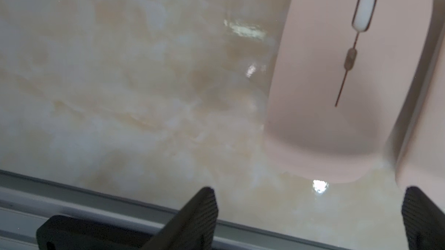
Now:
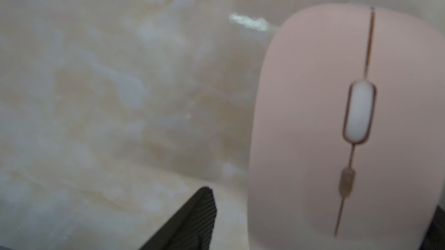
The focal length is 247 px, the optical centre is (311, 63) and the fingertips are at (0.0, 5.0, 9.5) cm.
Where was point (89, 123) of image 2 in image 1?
[121, 48]
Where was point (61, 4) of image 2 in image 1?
out of view
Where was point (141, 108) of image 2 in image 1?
[164, 29]
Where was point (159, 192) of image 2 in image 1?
[177, 106]
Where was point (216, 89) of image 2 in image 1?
[222, 7]
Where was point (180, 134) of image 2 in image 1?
[194, 49]
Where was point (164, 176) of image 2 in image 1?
[182, 91]
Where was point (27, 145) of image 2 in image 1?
[70, 74]
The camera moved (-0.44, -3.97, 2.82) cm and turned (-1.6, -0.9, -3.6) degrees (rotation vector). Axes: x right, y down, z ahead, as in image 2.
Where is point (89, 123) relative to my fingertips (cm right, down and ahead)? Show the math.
Same point in image 1: (121, 48)
Lens distortion: small
Corrected for the turn = (121, 48) rotated by (1.6, 0.9, 3.6) degrees = (128, 30)
Disparity in y = 30 - 123 = -93 px
Pixels from centre = 30 - 63 = -33 px
Depth = (focal length * move down - pixels from centre * move ahead) / disparity = (247 * (-3.97) - (-33) * 2.82) / (-93) = (-980.59 - (-93.06)) / (-93) = -887.53 / (-93) = 9.5 cm
Right of the camera = (x - centre x) * depth / focal length = (89 - 311) * 9.5 / 247 = -8.5 cm
Down from the camera = (y - centre y) * depth / focal length = (123 - 63) * 9.5 / 247 = 2.3 cm
From the fingertips = (right, down, depth) - fingertips = (-8.5, 2.3, 9.5) - (0.0, 5.0, 9.5) = (-8.5, -2.7, 0.0) cm
If I closed now, would that point be between the fingertips? no
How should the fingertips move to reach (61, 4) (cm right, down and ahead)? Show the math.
Same point in image 1: out of view, so can't triangulate
Depth ≈ 8.4 cm
Right of the camera = (x - centre x) * depth / focal length = (61 - 311) * 8.4 / 247 = -8.5 cm
Down from the camera = (y - centre y) * depth / focal length = (4 - 63) * 8.4 / 247 = -2.0 cm
From the fingertips = (right, down, depth) - fingertips = (-8.5, -2.0, 8.4) - (0.0, 5.0, 9.5) = (-8.5, -7.0, -1.1) cm
If I closed now, would that point be between the fingertips? no
